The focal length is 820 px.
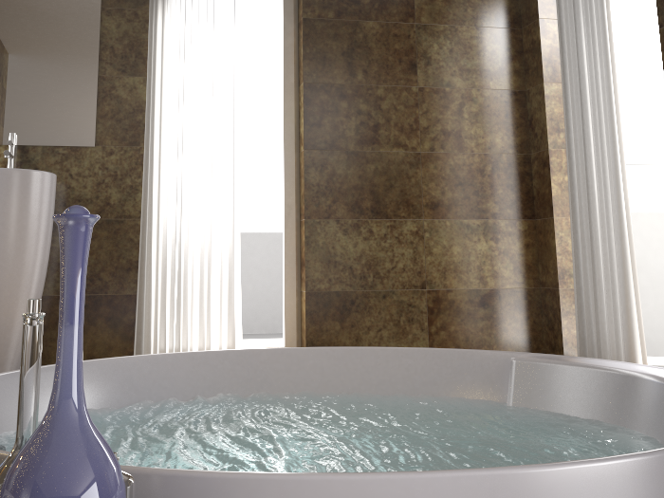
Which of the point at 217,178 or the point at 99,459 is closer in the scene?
the point at 99,459

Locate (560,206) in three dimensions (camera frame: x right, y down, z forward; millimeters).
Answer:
(1180, -228, 4324)

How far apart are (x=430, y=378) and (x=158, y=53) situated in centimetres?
226

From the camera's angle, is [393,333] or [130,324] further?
[393,333]

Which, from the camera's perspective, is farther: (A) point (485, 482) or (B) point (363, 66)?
(B) point (363, 66)

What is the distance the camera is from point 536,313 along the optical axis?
4.49 m

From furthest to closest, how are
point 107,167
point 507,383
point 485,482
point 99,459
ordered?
point 107,167
point 507,383
point 485,482
point 99,459

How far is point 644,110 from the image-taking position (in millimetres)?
4229

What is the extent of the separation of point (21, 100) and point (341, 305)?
6.17 ft

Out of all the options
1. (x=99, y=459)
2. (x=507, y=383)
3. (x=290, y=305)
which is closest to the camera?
(x=99, y=459)

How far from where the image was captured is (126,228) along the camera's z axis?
401 cm

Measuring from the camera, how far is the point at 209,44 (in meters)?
4.11

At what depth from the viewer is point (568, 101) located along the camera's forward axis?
159 inches

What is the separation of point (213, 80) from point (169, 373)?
194cm

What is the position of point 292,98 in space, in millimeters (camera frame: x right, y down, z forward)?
(-210, -801, 4319)

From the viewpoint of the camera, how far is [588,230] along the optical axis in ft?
12.8

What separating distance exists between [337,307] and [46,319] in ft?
4.58

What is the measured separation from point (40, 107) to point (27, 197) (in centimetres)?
62

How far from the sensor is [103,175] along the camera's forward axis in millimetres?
3983

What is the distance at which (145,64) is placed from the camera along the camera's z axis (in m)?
4.04

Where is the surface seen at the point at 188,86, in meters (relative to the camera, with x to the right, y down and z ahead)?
(-0.73, -0.81, 4.05)

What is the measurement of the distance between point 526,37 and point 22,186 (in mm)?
2770

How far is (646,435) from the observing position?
80.3 inches
